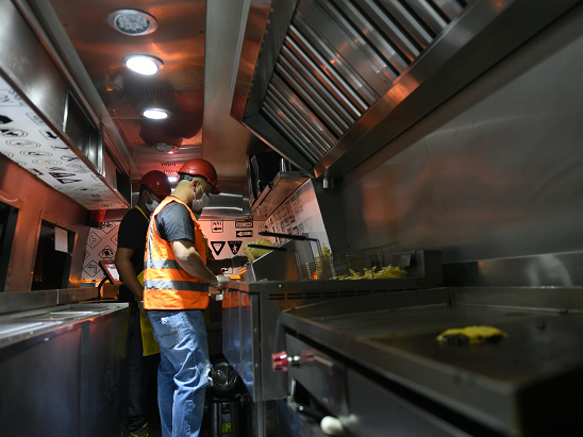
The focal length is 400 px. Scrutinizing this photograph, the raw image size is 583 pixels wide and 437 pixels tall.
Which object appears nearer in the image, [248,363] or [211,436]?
[248,363]

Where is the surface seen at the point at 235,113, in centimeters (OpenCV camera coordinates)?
(-37, -70, 267)

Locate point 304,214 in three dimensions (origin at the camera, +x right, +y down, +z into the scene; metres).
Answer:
(0.11, -0.03, 3.17)

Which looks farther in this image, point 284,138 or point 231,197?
point 231,197

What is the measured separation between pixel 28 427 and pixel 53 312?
1.51 metres

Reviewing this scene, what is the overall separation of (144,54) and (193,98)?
58 cm

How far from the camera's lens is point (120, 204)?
4341mm

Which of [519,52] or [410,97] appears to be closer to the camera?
[519,52]

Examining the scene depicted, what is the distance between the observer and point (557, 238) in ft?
4.14

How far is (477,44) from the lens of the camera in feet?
4.44

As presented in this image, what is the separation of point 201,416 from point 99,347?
0.69 metres

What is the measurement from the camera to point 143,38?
210cm

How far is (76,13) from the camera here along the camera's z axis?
189 centimetres

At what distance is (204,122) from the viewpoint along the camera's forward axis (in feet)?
12.1

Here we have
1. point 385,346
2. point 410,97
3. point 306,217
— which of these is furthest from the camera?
point 306,217

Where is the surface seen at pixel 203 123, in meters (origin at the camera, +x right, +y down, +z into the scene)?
(-0.82, -0.89, 3.74)

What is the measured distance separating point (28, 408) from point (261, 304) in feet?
2.90

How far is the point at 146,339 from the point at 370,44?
8.60ft

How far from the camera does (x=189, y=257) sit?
2228 millimetres

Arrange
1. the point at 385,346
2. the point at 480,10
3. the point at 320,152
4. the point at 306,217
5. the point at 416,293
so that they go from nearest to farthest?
the point at 385,346 → the point at 480,10 → the point at 416,293 → the point at 320,152 → the point at 306,217

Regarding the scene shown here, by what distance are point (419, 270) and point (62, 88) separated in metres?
2.31

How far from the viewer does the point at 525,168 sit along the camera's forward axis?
1372mm

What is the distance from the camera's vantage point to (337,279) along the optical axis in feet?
5.91
